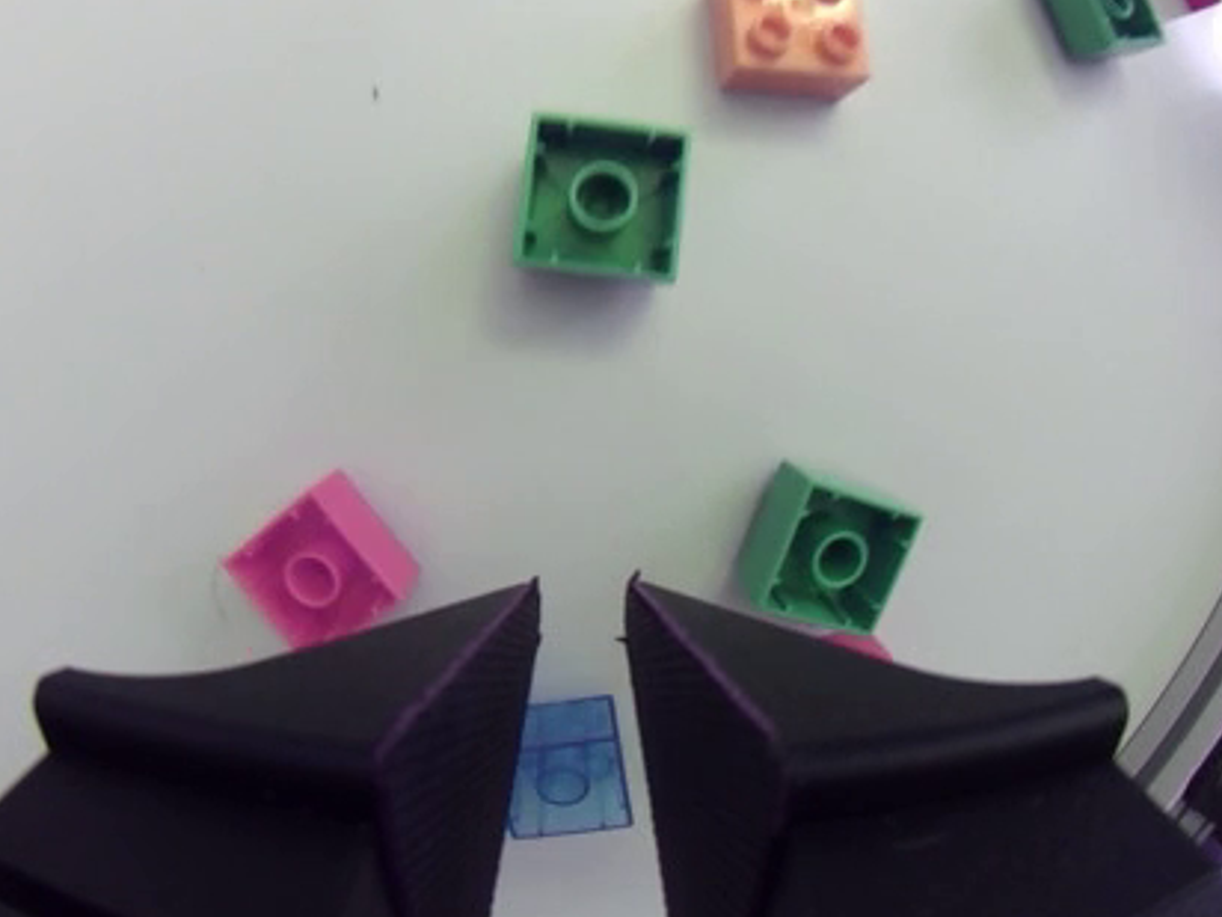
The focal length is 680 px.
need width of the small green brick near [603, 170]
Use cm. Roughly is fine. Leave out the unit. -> 3
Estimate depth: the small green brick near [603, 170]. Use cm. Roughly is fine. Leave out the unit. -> 12
